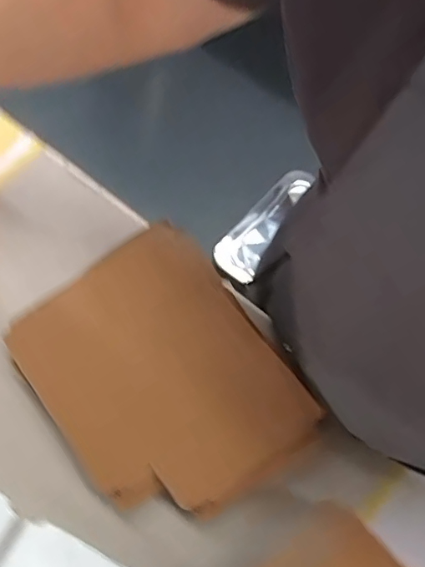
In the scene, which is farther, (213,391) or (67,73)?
(213,391)

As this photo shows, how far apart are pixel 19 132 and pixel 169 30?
12.55 inches

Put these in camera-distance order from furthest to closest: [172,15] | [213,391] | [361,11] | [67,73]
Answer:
[213,391], [67,73], [172,15], [361,11]

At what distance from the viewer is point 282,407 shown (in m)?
0.482

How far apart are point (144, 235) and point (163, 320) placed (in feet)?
0.301

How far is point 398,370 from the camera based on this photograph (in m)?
0.335

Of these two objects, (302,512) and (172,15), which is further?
(302,512)

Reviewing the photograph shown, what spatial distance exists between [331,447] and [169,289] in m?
0.231

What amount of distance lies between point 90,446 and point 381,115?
14.50 inches

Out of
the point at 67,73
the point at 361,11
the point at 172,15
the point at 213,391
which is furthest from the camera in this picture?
the point at 213,391

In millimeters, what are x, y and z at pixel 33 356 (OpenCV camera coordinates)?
(-178, 74, 477)

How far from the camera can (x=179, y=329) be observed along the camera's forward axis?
0.523m

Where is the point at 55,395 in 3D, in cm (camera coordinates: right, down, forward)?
(-15.5, 11.2, 46.9)

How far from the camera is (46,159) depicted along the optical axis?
2.026ft

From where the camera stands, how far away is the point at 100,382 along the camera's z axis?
488mm

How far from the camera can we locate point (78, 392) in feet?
1.564

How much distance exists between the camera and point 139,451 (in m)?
0.453

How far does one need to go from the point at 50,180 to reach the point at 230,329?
27.6 centimetres

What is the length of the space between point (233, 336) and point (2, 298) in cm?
25.6

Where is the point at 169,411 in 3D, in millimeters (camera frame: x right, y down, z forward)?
(-43, 130, 482)

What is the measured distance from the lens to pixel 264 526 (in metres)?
0.444

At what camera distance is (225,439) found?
46.5cm
